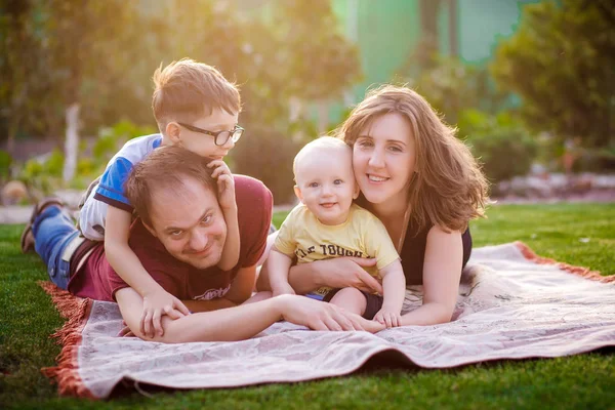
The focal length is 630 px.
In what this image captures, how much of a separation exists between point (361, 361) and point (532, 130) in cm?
1177

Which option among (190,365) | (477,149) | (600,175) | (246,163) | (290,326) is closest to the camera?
(190,365)

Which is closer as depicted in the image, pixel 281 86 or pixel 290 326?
pixel 290 326

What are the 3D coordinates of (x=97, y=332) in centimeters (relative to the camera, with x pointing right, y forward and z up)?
(-93, 277, -56)

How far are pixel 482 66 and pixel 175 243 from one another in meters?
17.1

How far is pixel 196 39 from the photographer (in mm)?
10438

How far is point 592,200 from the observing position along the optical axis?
9570 millimetres

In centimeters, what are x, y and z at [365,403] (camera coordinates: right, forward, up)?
(17, 189, -60)

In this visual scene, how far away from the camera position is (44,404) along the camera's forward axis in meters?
1.94

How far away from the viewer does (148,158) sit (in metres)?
2.79

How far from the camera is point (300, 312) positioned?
99.7 inches

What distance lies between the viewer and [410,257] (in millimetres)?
3293

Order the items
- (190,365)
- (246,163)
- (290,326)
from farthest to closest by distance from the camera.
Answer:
(246,163), (290,326), (190,365)

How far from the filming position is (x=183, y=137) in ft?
9.80

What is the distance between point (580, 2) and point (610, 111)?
215 cm

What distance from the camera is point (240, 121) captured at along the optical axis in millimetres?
10117

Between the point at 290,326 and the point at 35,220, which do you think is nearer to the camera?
the point at 290,326

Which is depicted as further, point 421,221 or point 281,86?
point 281,86

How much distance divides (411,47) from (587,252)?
15.2 metres

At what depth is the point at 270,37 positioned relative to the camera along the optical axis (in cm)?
1353

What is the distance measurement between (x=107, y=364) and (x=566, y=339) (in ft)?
5.75

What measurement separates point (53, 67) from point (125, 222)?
27.9 ft

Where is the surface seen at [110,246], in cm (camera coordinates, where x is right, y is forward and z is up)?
(-87, 276, -18)
